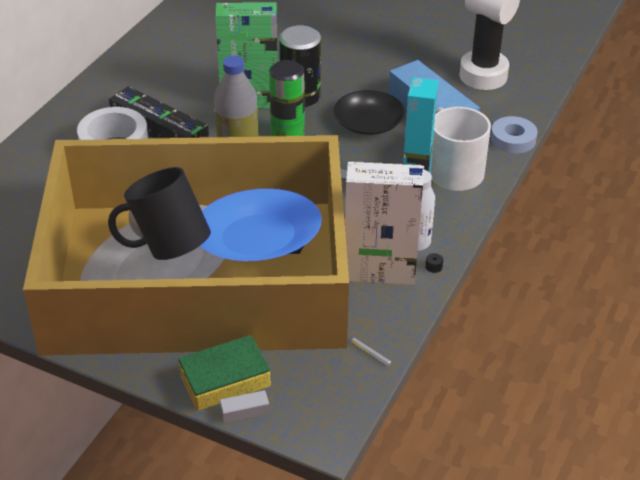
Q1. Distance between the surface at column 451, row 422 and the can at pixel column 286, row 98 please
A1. The distance is about 3.3 feet.

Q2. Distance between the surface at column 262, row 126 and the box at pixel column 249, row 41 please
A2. The distance is about 0.5 feet.

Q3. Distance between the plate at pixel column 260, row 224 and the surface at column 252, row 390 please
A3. The distance is about 0.8 feet.

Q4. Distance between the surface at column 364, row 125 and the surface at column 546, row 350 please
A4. The distance is about 3.3 feet.

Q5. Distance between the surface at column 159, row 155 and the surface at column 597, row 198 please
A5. The distance is about 5.5 feet.

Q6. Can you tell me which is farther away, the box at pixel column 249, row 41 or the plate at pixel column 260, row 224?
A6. The farther one is the box.

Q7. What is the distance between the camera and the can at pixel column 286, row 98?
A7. Close to 5.8 feet.

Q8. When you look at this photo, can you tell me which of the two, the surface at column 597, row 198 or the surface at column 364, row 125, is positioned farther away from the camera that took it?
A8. The surface at column 597, row 198 is farther.

